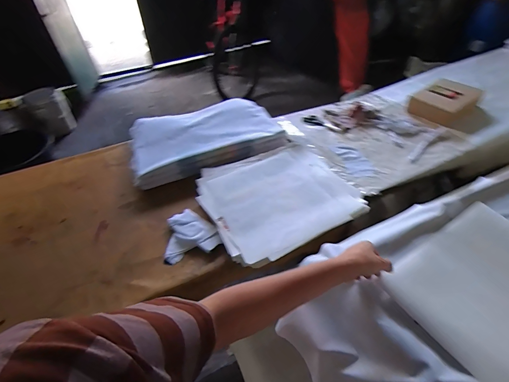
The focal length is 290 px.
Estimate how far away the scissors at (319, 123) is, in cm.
134.6
